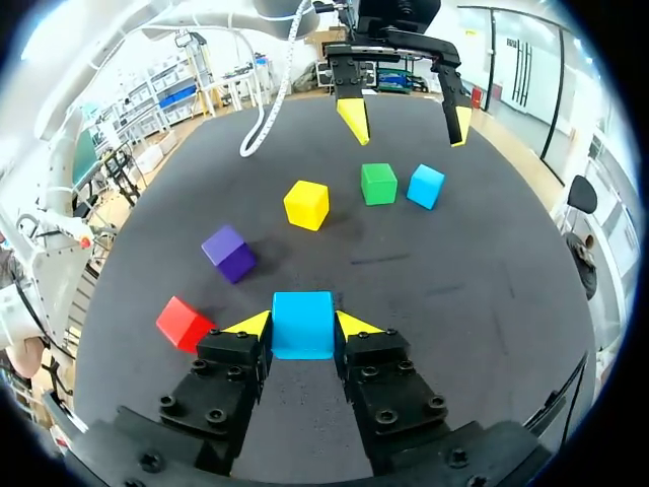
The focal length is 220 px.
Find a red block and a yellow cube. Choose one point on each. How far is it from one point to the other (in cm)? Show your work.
Red block: at (178, 322), depth ≈ 12.1 cm
Yellow cube: at (307, 198), depth ≈ 18.2 cm
Offset across the image ≈ 12.9 cm
Depth offset = 18.2 - 12.1 = 6.1 cm
Distance = √(offset across the image² + depth offset²) = √(12.9² + 6.1²) = 14.3 cm
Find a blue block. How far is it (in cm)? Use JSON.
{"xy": [302, 315], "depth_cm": 9.6}
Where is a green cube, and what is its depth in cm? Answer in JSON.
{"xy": [377, 177], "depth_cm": 19.2}
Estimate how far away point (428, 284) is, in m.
0.149
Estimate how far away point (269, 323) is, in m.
0.096
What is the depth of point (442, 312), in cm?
13.2
